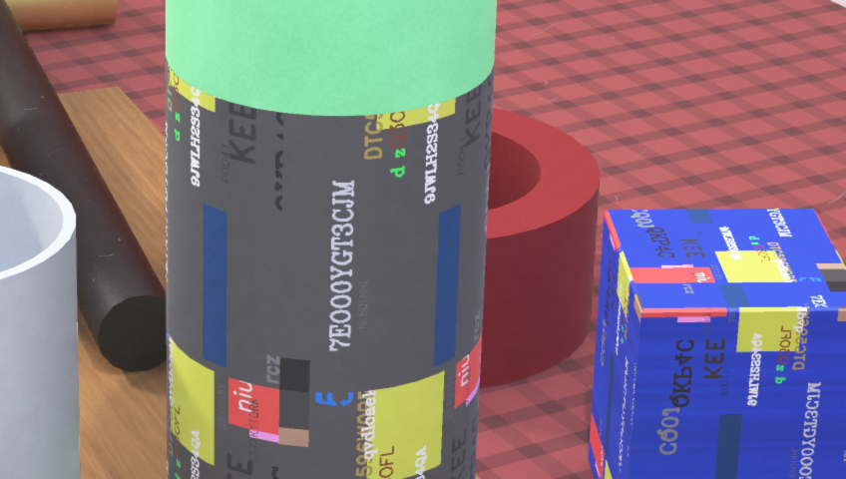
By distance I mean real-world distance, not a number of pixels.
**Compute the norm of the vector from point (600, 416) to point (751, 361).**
70 millimetres

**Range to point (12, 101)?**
980 millimetres

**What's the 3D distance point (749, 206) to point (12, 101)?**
251 millimetres

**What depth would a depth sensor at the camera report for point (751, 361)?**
733 millimetres

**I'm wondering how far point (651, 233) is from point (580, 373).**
104 millimetres

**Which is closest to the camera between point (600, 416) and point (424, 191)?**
point (424, 191)

